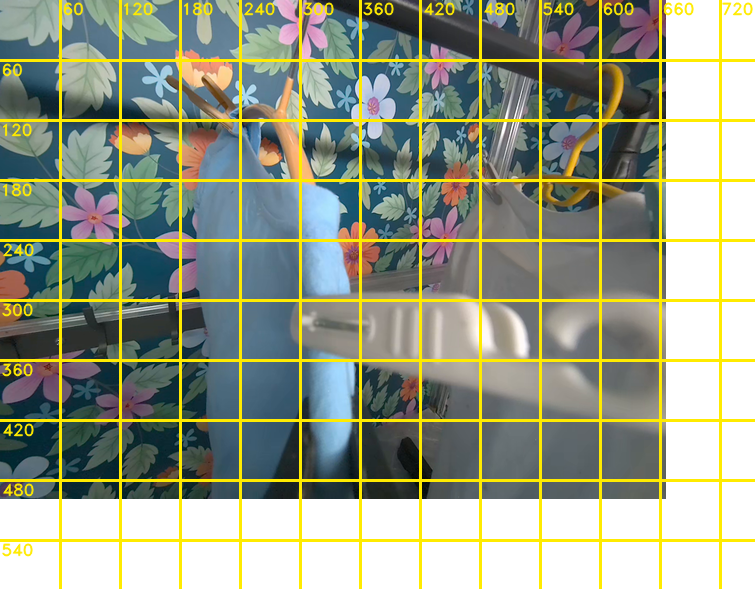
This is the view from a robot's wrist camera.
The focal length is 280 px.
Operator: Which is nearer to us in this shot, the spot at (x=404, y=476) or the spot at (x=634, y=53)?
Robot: spot at (x=634, y=53)
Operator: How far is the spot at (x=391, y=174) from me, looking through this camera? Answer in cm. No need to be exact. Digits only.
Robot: 49
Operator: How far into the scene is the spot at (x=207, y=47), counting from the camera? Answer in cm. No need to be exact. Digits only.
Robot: 31
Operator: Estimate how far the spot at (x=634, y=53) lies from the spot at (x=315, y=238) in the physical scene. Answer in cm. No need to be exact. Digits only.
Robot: 69
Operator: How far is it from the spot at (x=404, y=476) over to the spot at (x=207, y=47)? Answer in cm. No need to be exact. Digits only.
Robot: 79
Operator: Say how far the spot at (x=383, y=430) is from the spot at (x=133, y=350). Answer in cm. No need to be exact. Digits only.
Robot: 60
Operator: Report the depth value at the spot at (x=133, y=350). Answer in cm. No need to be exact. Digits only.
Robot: 39
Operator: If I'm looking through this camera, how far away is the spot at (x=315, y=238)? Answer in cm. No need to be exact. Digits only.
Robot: 10
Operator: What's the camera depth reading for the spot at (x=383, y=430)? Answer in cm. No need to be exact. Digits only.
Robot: 71
